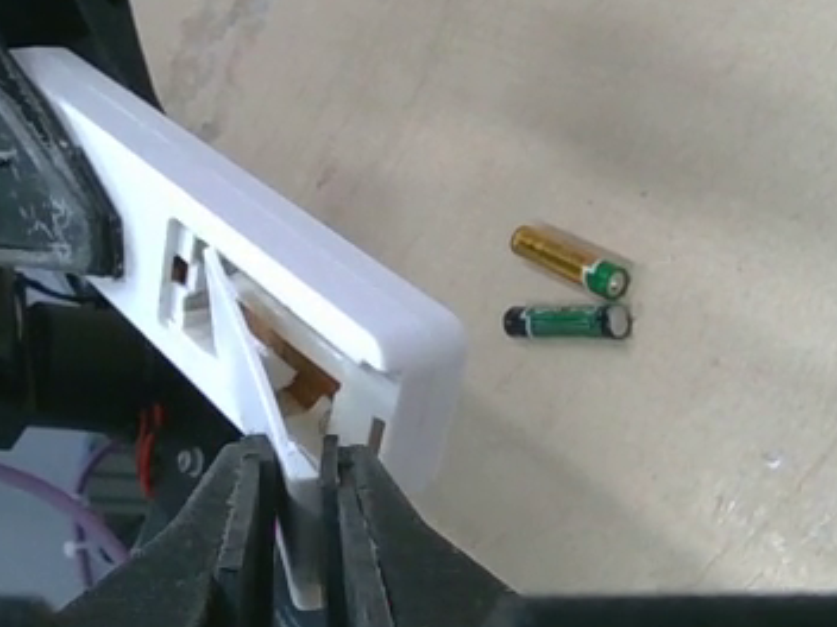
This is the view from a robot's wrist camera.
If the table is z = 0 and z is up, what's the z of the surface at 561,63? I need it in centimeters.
0.0 centimetres

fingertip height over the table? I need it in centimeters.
15.5 centimetres

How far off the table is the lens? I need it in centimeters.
23.8 centimetres

